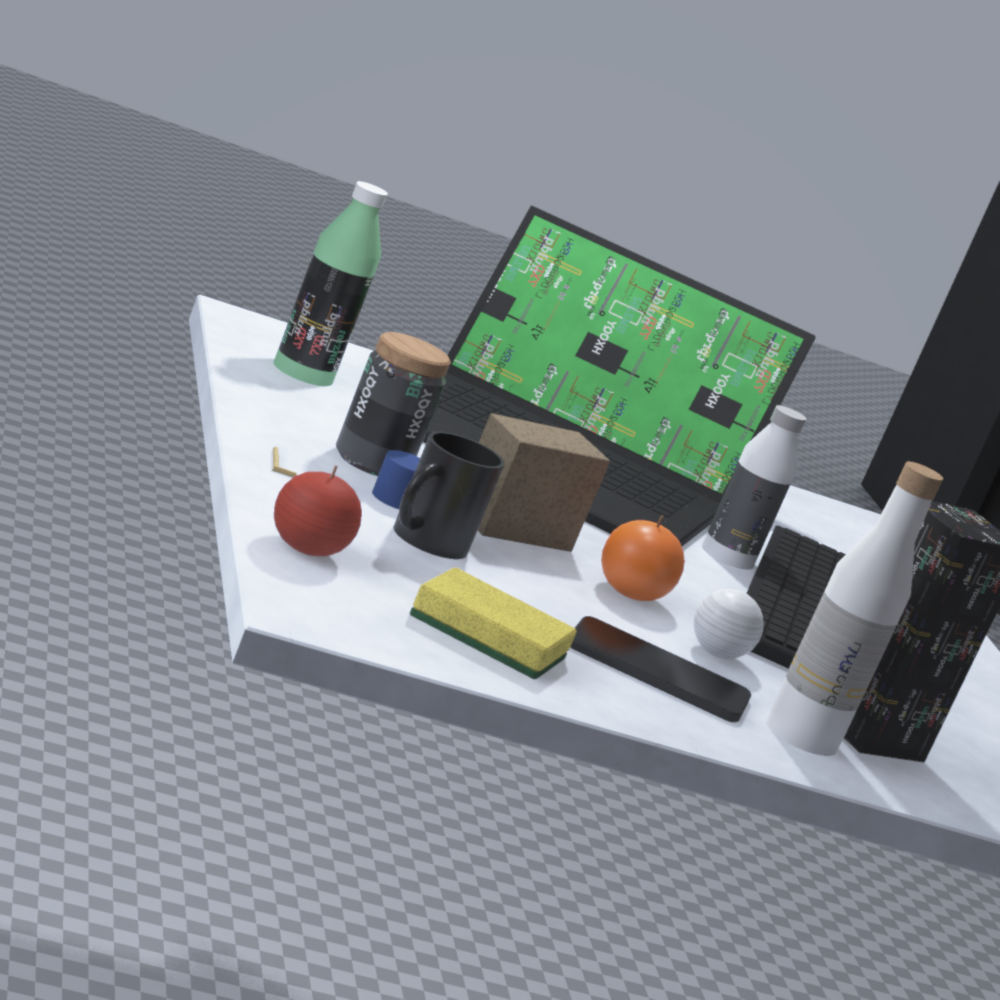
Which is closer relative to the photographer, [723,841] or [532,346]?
[532,346]

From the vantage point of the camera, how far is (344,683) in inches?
66.22

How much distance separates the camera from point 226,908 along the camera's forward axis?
2.725m

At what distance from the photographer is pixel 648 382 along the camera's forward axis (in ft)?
7.810

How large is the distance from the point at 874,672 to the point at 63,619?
1.686m

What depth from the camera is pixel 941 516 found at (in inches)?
73.10

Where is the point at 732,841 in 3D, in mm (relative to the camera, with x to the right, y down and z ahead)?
(332, 487, 3436)

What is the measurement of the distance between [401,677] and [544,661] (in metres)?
0.126

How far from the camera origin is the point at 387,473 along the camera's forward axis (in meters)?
2.000

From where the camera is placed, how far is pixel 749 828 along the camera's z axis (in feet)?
11.491

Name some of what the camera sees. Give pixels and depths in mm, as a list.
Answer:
- mug [448, 495]: 1916 mm
- ball [728, 623]: 1930 mm

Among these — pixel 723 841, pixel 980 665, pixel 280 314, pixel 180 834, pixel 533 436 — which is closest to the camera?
pixel 533 436

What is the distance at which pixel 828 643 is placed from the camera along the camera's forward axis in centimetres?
181.8

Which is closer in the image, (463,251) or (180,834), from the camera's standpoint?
(180,834)

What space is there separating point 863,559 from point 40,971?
1086 mm

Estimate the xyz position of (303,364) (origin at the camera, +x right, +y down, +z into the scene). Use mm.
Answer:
(-182, -125, 2230)

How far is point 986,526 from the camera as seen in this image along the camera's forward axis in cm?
188.1

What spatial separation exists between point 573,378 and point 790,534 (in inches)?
10.55
